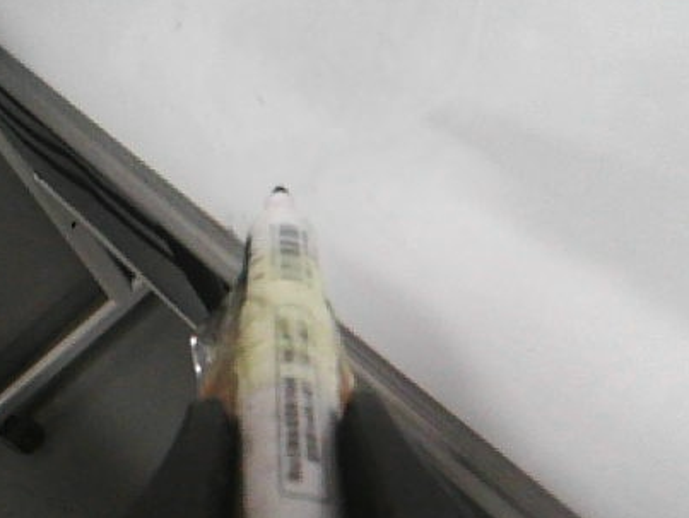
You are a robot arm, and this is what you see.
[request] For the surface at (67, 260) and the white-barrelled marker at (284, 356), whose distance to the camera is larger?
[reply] surface at (67, 260)
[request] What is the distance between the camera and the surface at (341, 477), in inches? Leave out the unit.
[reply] 3.9
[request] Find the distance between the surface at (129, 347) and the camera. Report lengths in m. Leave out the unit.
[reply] 1.292
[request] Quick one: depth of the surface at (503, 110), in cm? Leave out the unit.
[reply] 24.4
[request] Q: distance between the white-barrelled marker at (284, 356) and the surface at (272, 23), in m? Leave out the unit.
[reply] 0.217
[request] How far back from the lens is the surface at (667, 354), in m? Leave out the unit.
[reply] 0.235
